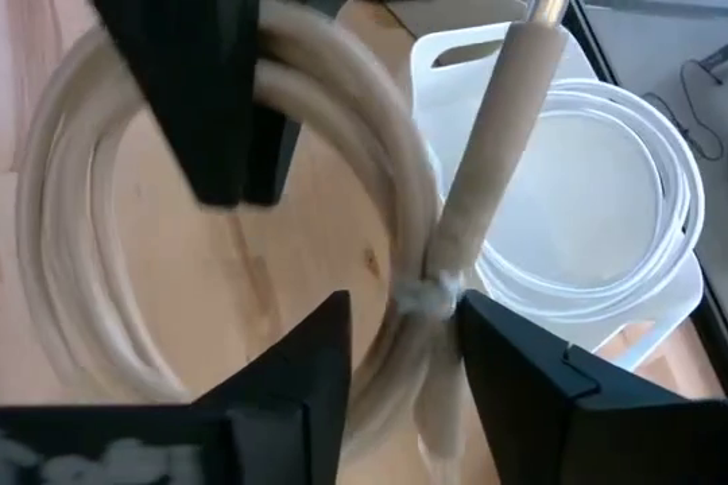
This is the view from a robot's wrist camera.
up-down alignment to the beige plug seen at <503, 121>, tool frame (cm; use signs: + is down): -4.8
the beige plug seen at <503, 121> L-R distance from jaws (cm; count right as positive): 1.5
the beige plug seen at <503, 121> range from camera (cm): 8.5
